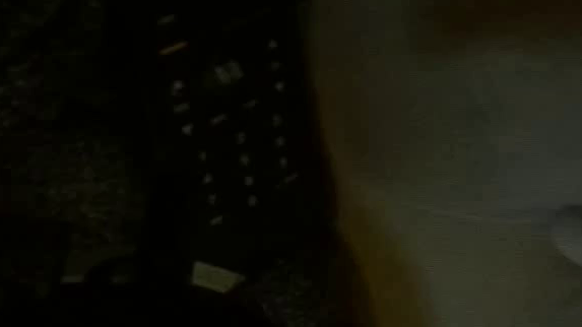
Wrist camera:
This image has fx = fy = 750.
Straight-line distance, the spot at (21, 250) to the backrest near (469, 136)? Answer: Looks like 5.2 in.
Give me the direct distance from the spot at (404, 179) to the black remote near (214, 36). Answer: That's roughly 3.1 in.
quick q: the black remote near (214, 36) under 10 in from the cam? (Y/N) Answer: Y
